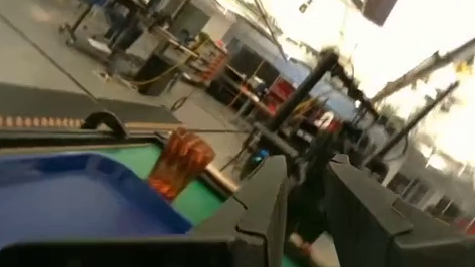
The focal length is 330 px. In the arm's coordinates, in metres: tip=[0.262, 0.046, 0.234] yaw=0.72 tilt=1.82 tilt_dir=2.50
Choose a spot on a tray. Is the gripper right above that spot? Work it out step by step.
Tray: pixel (69, 195)
Where the gripper would land: below the image
Gap right in the image ~ -0.153 m
Gap up in the image ~ 0.294 m
Image right, in the arm's axes = (cos(yaw), sin(yaw)) = (cos(0.72), sin(0.72)) = (0.752, 0.659)
Image up, in the arm's axes = (-sin(yaw), cos(yaw)) = (-0.659, 0.752)
Move = gap right * image right + gap up * image up = -0.153 * (0.752, 0.659) + 0.294 * (-0.659, 0.752) = (-0.309, 0.120) m
Goal = tip + move = (0.262, 0.046) + (-0.309, 0.120) = (-0.047, 0.166) m
Length of the move = sqrt((-0.309)**2 + 0.120**2) = 0.331 m
Lined up (within 0.02 m)? 0.331 >= 0.02, so no
